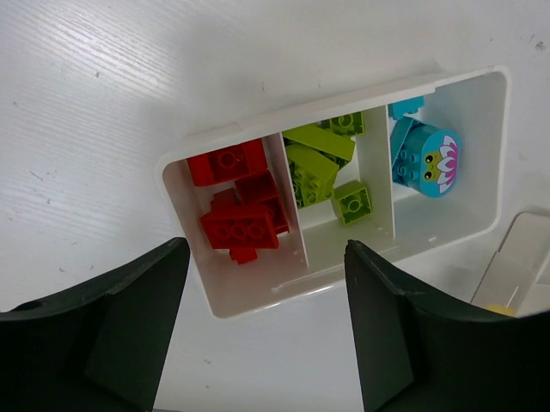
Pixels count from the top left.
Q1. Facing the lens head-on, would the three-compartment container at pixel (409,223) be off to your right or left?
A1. left

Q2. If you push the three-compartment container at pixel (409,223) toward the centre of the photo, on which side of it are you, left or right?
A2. right

